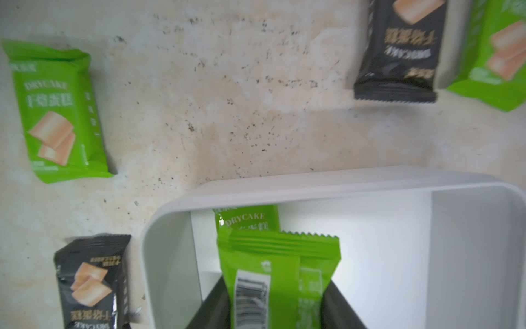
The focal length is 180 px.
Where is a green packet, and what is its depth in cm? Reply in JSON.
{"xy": [278, 267], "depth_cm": 6.8}
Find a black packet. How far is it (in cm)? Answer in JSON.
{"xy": [406, 23], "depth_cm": 9.4}
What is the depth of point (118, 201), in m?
0.124
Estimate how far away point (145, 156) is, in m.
0.118
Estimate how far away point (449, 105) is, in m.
0.099
